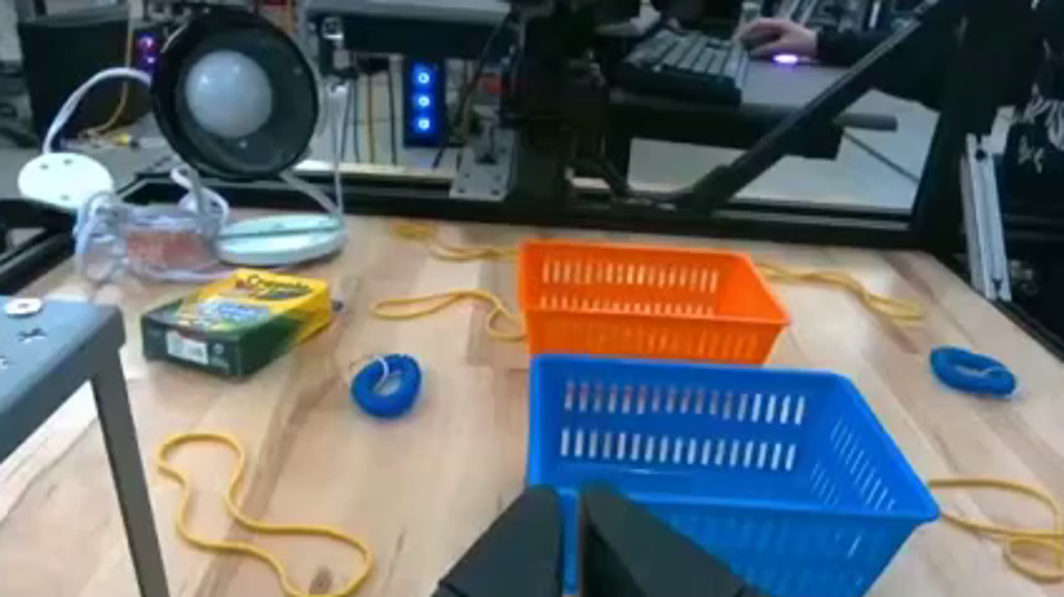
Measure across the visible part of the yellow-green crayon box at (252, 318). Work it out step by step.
Actual span: about 11.3 cm
Opposite edges: (161, 360), (328, 284)
Span in pixels = sqrt((328 - 161)^2 + (360 - 284)^2) = 183 px
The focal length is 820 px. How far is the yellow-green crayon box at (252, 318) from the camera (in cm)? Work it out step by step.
Depth = focal length * actual span / span in pixels = 820 * 11.3 / 183 = 50.6 cm
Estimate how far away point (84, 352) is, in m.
0.21
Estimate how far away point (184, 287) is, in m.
0.57
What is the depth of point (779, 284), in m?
0.65
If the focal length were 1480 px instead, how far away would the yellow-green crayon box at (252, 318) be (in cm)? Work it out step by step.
Depth = focal length * actual span / span in pixels = 1480 * 11.3 / 183 = 91.4 cm
